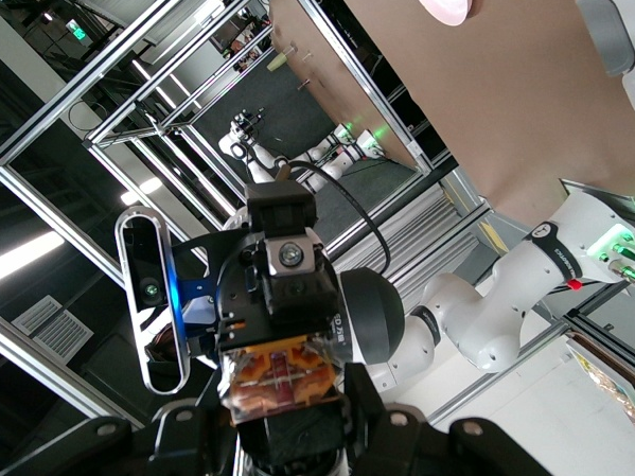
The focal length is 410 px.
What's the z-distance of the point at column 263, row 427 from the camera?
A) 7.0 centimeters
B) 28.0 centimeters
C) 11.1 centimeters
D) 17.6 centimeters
C)
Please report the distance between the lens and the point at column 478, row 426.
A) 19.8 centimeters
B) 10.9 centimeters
B)
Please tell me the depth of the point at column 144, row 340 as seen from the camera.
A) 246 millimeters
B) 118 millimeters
A)
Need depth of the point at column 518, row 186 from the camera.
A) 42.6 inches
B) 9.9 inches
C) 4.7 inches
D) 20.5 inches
A)
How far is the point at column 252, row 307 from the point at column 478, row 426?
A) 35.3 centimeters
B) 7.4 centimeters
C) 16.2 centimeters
B)
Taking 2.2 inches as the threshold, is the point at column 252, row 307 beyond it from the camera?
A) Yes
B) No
A)
